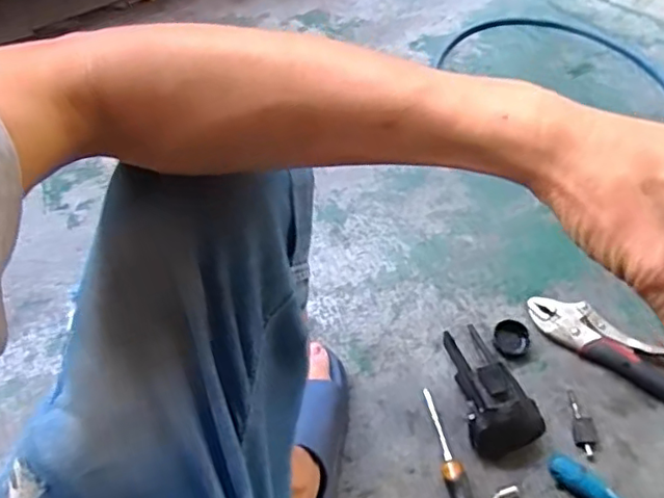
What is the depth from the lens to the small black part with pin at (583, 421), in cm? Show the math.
Edges: (574, 393), (589, 460)
Real size across the view ≈ 8.0 cm
Size in the image = √((589 - 574)² + (460 - 393)²) = 69 px
Focal length ≈ 590 px
Distance from the camera = focal length × real size / size in the image = 590 × 8.0 / 69 = 68.4 cm
